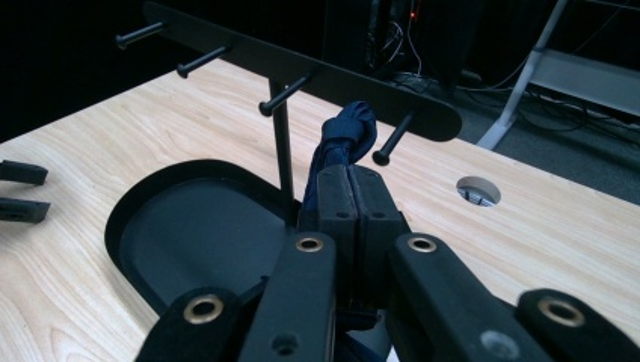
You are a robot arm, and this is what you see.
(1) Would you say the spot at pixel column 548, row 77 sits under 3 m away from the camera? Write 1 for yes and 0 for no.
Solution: 1
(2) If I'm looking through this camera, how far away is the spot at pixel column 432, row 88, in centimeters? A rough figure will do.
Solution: 178 cm
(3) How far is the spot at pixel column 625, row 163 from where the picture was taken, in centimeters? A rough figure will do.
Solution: 139 cm
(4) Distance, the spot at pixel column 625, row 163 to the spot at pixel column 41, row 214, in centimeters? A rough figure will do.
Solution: 191 cm
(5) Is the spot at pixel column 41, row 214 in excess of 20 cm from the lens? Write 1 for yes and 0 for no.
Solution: 1
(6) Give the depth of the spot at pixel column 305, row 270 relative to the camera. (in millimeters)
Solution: 64 mm
